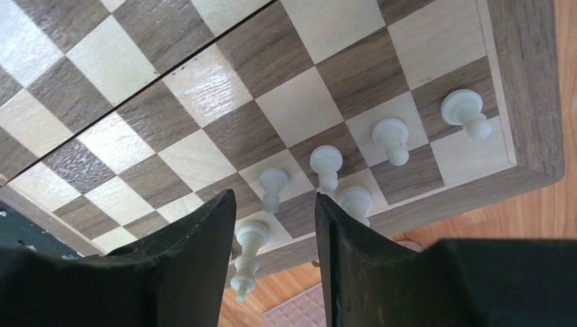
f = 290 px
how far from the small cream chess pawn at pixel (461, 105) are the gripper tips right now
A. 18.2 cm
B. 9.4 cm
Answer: B.
